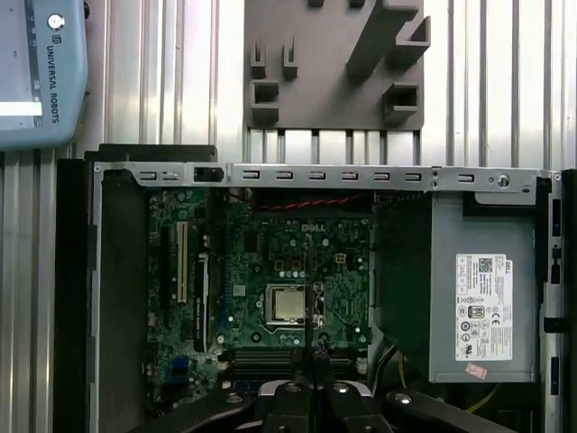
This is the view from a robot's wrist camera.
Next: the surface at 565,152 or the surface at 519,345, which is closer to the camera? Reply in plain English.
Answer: It looks like the surface at 519,345 is nearer.
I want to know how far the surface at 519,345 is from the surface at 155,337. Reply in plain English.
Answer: That's roughly 13.5 in.
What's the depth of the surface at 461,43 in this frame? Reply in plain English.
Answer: Somewhere near 16.4 in.
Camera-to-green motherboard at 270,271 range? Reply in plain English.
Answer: Depth: 15.6 in.
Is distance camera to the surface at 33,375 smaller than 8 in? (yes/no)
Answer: No.
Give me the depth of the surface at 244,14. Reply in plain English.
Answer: Depth: 15.9 in.
